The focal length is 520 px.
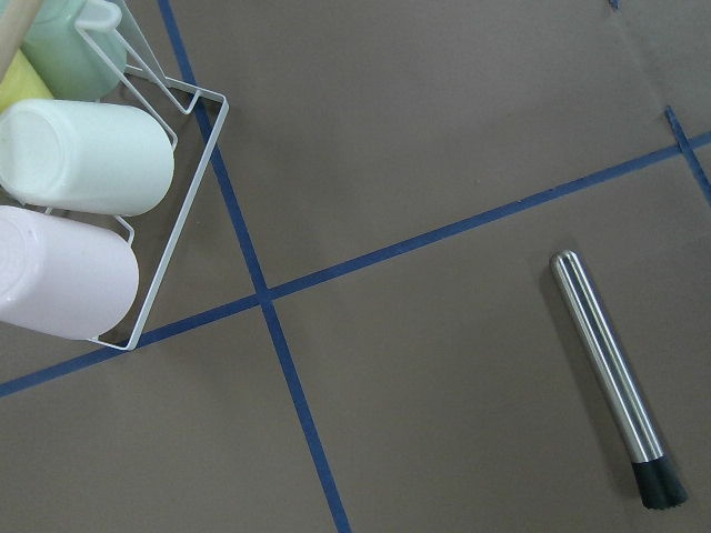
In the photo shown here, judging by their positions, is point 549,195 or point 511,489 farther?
point 549,195

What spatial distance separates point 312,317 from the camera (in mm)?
423

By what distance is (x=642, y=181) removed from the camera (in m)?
0.46

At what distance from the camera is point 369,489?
15.78 inches

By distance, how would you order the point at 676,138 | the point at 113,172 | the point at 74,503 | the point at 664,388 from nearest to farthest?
the point at 113,172, the point at 74,503, the point at 664,388, the point at 676,138

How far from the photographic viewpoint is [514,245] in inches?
17.41

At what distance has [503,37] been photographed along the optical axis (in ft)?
1.57

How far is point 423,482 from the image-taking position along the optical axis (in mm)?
403

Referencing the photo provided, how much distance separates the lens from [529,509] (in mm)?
403

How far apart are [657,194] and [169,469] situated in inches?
18.46

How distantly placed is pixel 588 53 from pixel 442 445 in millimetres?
378

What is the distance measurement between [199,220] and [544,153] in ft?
1.00

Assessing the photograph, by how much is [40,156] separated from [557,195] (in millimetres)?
387

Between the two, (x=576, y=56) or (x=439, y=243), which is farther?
(x=576, y=56)

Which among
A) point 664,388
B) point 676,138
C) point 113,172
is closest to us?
point 113,172

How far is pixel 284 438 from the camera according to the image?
1.328ft

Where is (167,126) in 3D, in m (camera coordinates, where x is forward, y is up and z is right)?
(0.437, 0.122, -0.160)

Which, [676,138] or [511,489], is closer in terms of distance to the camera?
[511,489]

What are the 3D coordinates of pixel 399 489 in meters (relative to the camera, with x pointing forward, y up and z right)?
(0.402, -0.171, 0.034)

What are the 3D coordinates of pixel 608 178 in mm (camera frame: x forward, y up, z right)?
(458, 81, 223)

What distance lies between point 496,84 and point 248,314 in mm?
301

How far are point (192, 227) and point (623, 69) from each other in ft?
1.36

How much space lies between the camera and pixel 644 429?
0.40 m
